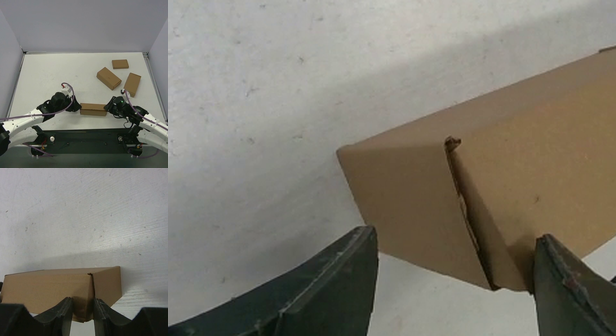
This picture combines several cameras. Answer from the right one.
Q1. The paper box at (576, 161) closer than 30 millimeters to the fingertips?
A1. no

